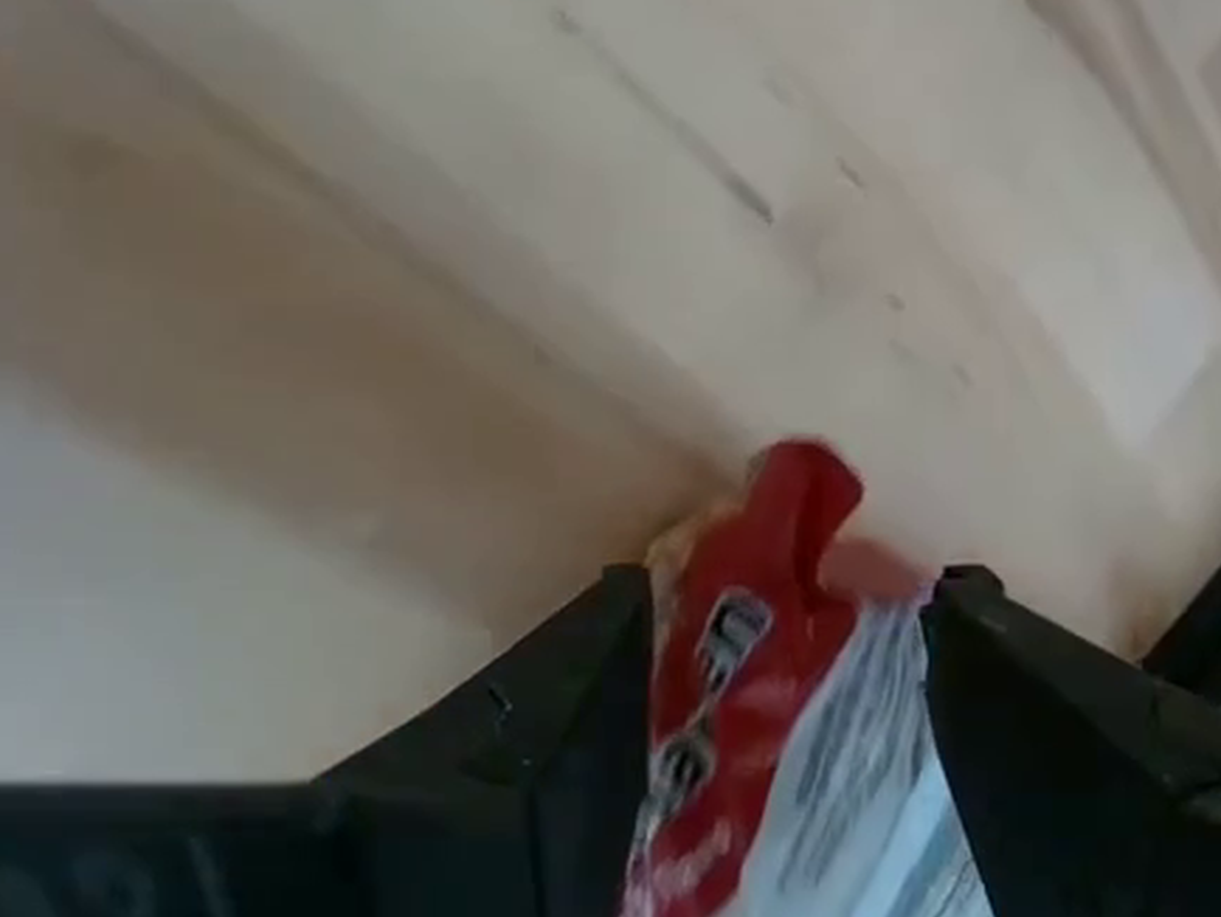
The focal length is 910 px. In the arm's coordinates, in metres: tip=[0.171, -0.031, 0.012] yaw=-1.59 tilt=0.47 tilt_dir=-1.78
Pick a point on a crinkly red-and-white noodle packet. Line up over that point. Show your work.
Crinkly red-and-white noodle packet: at (763, 713)
Where the gripper would land: (795, 604)
Offset right in the image ≈ -0.007 m
Offset up in the image ≈ -0.011 m
Image right, in the arm's axes = (cos(yaw), sin(yaw)) = (cos(-1.59), sin(-1.59)) = (-0.019, -1.000)
Image up, in the arm's axes = (-sin(yaw), cos(yaw)) = (1.000, -0.019)
Move = offset right × image right + offset up × image up = -0.007 × (-0.019, -1.000) + (-0.011) × (1.000, -0.019) = (-0.011, 0.007) m
New position = tip + move = (0.171, -0.031) + (-0.011, 0.007) = (0.160, -0.024) m
Length of the move = √((-0.011)² + 0.007²) = 0.013 m
Lined up already (within 0.02 m)? 0.013 < 0.02, so yes
